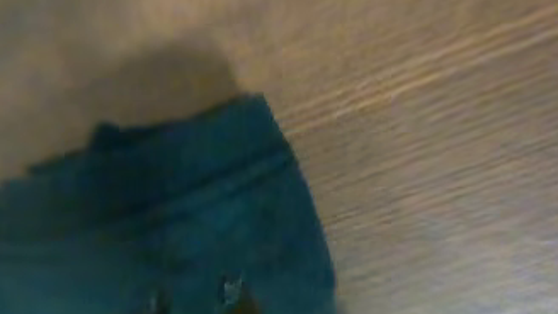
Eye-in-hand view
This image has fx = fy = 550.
The spot at pixel column 147, row 223 lies at roughly 185 mm from the camera.
The camera sees the spot at pixel column 187, row 39 at a depth of 190 mm.
Seen from the camera, the spot at pixel column 409, row 211 lies at a depth of 187 mm.
Measured point to point, the spot at pixel column 147, row 223 and the spot at pixel column 448, row 36 are 116 mm apart.
